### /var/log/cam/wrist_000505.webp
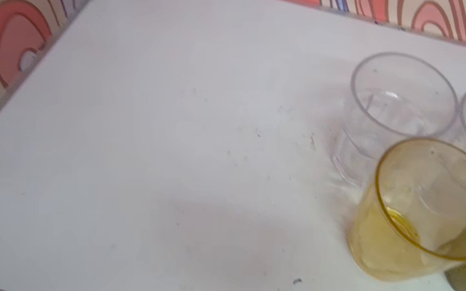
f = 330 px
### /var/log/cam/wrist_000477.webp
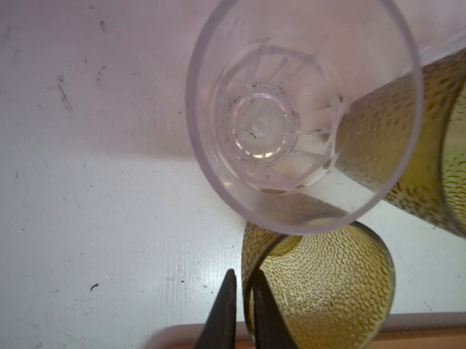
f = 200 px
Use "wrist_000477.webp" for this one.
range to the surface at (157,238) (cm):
16
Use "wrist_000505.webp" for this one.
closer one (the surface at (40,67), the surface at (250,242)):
surface at (250,242)
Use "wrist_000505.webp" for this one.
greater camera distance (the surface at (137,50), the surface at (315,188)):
surface at (137,50)
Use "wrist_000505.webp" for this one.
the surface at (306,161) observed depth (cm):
32
